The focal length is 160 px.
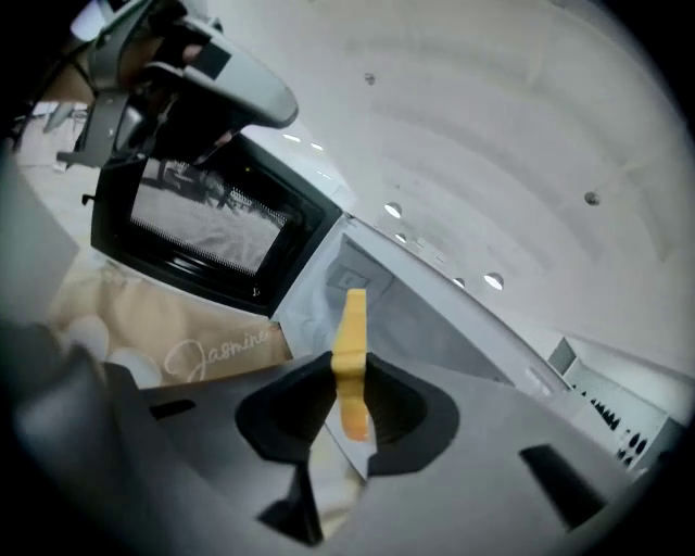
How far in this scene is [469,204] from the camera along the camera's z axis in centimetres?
348.7

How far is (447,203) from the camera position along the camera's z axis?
4.07 metres

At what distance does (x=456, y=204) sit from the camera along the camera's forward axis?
3849 millimetres

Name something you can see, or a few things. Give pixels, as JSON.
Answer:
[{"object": "tan mat", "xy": [164, 326]}, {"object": "food", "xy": [352, 317]}]

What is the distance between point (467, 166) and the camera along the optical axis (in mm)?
2603

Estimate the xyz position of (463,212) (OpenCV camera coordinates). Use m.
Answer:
(3.209, -1.703, 3.885)

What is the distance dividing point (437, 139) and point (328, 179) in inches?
157.35

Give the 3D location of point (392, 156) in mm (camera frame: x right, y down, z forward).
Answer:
(1251, -3287, 3987)

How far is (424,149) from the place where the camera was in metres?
3.06

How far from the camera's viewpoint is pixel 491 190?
8.523 ft

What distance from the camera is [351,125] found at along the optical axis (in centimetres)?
330.8

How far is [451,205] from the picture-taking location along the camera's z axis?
405.2 cm
